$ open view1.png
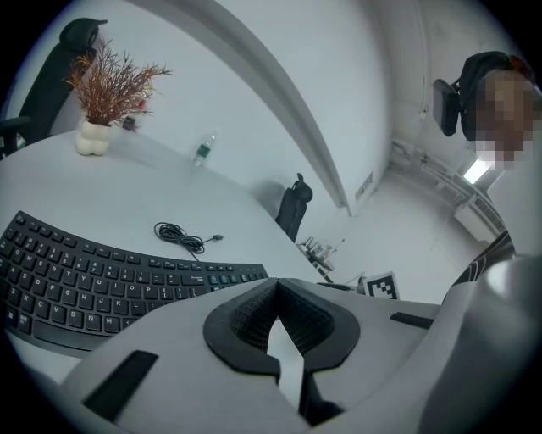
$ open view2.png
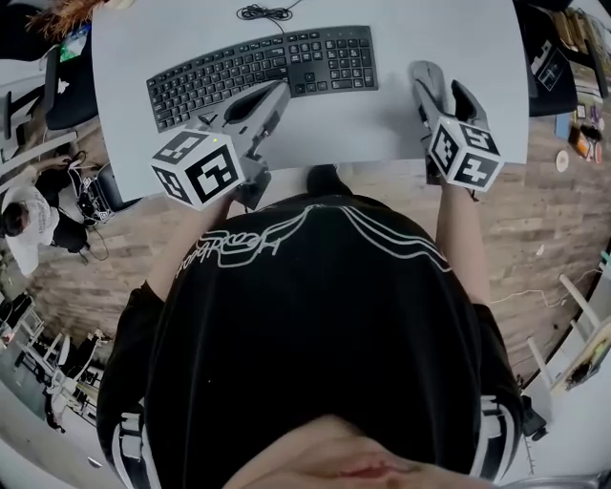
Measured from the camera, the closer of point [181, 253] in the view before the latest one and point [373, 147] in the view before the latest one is point [181, 253] in the view before the latest one.
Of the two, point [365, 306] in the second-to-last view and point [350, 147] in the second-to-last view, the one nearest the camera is point [365, 306] in the second-to-last view.
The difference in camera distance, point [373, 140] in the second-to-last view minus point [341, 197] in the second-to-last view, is -720 millimetres.
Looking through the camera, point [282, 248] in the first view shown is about 509 millimetres away.
